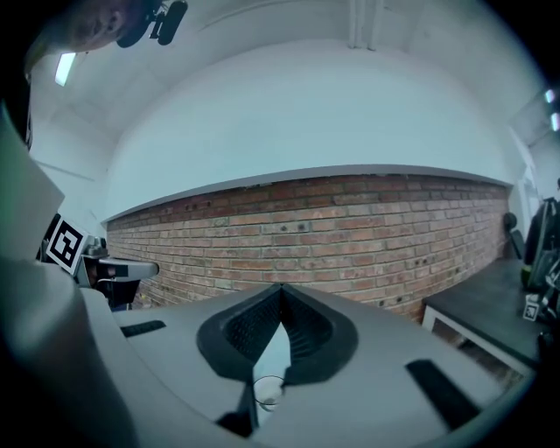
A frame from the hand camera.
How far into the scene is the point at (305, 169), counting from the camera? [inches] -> 20.0 in from the camera.
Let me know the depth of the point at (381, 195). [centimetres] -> Maybe 55.0 cm.
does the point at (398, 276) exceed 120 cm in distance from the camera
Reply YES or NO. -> NO.
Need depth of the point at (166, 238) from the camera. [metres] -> It's 0.782 m away.
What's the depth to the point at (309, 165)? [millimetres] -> The camera is 493 mm from the point at (309, 165).
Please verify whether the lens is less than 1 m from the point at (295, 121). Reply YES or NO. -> YES.
